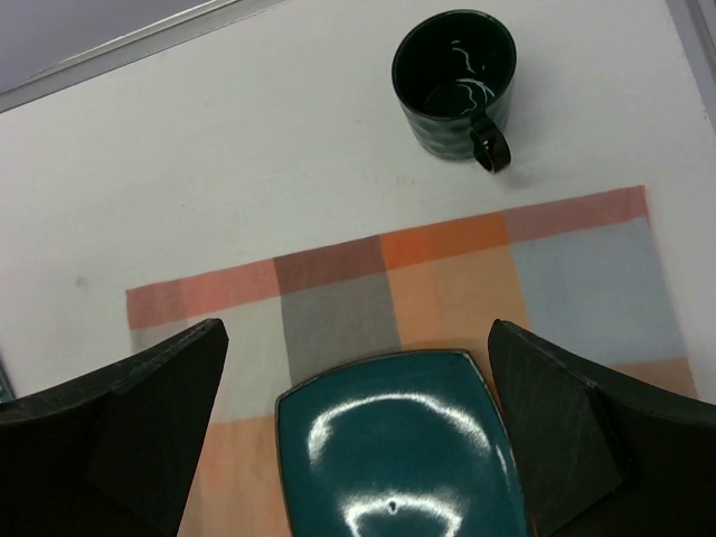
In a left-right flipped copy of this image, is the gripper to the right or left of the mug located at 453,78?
Right

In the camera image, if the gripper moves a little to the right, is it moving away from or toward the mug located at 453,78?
Toward

